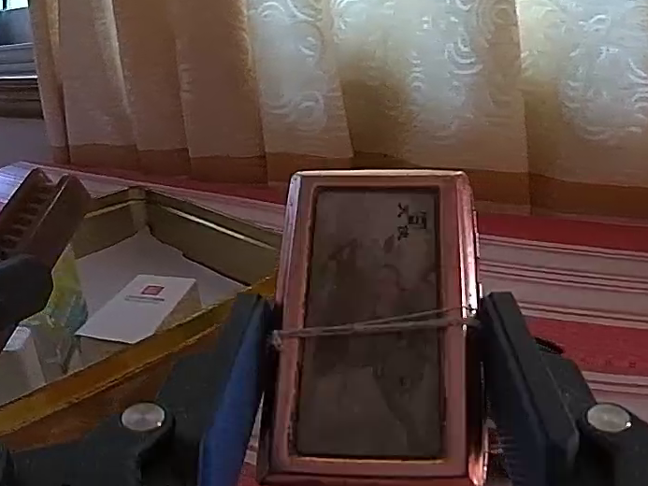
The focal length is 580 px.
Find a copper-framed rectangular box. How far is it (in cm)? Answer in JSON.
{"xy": [459, 470], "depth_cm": 9.1}
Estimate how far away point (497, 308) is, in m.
0.105
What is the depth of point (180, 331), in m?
0.235
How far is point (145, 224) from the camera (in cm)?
42.6
